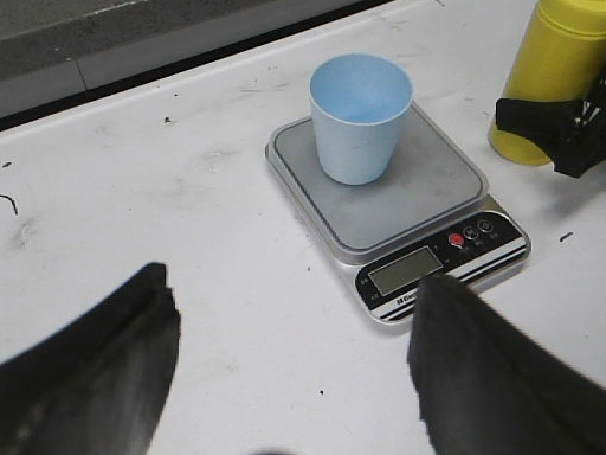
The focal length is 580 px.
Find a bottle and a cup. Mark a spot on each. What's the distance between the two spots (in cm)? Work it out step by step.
Bottle: at (586, 0), depth ≈ 40.6 cm
Cup: at (360, 93), depth ≈ 45.2 cm
Difference in the image plane ≈ 16.2 cm
Depth difference = 45.2 - 40.6 = 4.6 cm
Straight-line distance = √(difference in the image plane² + depth difference²) = √(16.2² + 4.6²) = 16.8 cm
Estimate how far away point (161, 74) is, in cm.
61.0
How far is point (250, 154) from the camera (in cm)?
53.5
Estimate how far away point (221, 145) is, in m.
0.542
